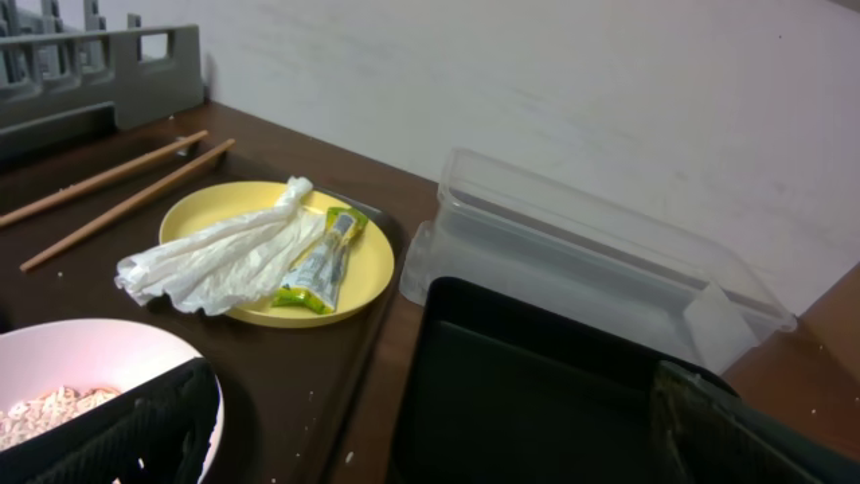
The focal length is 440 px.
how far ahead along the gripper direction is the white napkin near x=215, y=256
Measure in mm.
197 mm.
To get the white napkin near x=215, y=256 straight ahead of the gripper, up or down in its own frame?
Down.
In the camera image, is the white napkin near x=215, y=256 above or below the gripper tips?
Above.
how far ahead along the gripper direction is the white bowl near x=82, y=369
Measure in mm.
100 mm.
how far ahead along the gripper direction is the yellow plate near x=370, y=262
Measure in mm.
271 mm.
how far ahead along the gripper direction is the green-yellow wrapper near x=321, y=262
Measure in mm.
234 mm.
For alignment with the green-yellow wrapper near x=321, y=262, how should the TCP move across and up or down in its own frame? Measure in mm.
Left 84 mm, then down 88 mm.
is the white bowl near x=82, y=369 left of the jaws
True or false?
True.
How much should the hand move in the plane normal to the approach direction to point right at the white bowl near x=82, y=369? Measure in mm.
Left 176 mm, then down 80 mm.
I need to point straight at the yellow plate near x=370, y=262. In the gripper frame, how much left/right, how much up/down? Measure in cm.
Left 5.1 cm, then down 10.7 cm.
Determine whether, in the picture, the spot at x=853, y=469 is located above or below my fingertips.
Below.
